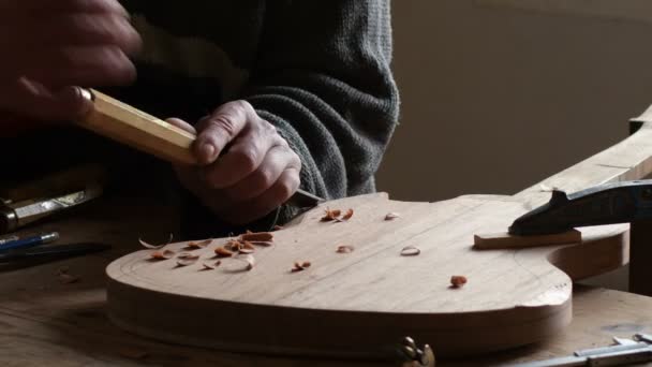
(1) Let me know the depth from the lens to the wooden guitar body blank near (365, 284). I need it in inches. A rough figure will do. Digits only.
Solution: 49
